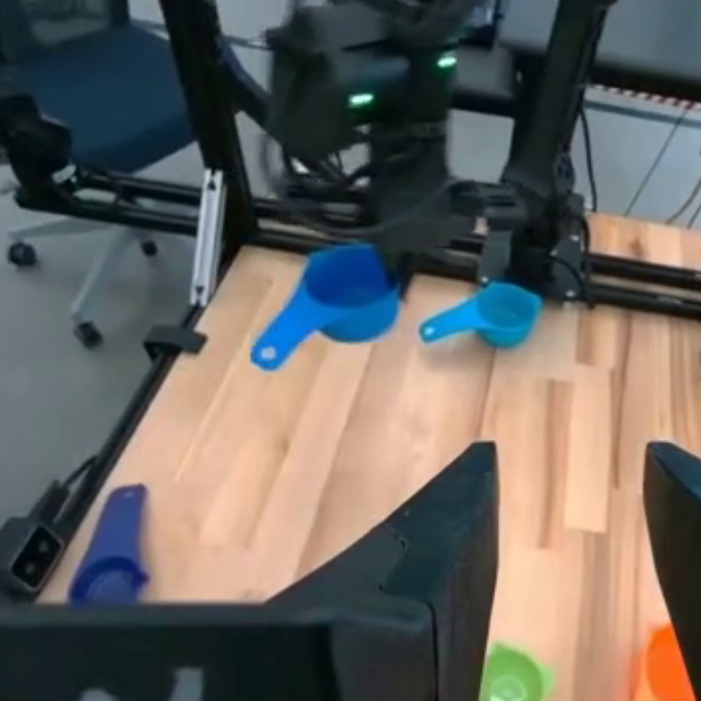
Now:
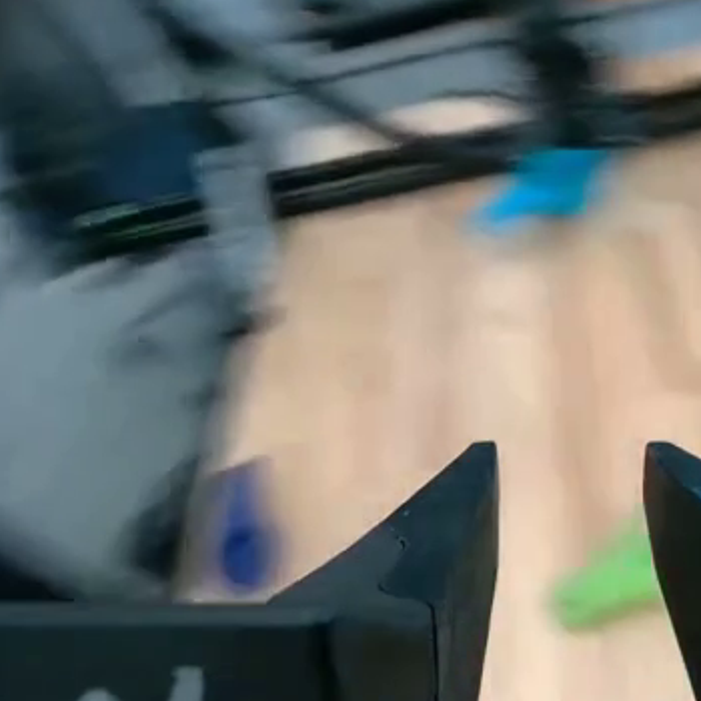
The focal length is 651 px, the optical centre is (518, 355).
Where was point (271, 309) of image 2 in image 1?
[202, 334]
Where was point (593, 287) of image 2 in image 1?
[500, 421]
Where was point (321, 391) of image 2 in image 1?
[227, 437]
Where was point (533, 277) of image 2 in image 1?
[452, 392]
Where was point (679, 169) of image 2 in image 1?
[605, 335]
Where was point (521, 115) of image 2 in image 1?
[489, 229]
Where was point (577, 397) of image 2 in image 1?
hidden
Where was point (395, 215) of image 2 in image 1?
hidden
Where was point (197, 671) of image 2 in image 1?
on the gripper
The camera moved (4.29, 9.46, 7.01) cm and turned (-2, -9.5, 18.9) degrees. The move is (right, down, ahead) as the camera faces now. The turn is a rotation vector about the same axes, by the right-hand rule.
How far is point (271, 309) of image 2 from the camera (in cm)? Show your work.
Same point in image 1: (202, 334)
Lens distortion: small
Corrected for the turn = (202, 334) rotated by (2, 9.5, -18.9) degrees = (331, 394)
Parallax in y = 394 - 309 = 85 px
Pixels from centre = 394 - 355 = 39 px
Depth = (focal length * move down - pixels from centre * move ahead) / parallax = (651 * 9.46 - 39 * 7.01) / 85 = (6158.46 - 273.39) / 85 = 5885.07 / 85 = 69.2 cm
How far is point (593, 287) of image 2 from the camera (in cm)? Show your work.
Same point in image 1: (500, 421)
Lens distortion: small
Corrected for the turn = (500, 421) rotated by (2, 9.5, -18.9) degrees = (625, 384)
Parallax in y = 384 - 287 = 97 px
Pixels from centre = 384 - 355 = 29 px
Depth = (focal length * move down - pixels from centre * move ahead) / parallax = (651 * 9.46 - 29 * 7.01) / 97 = (6158.46 - 203.29) / 97 = 5955.17 / 97 = 61.4 cm
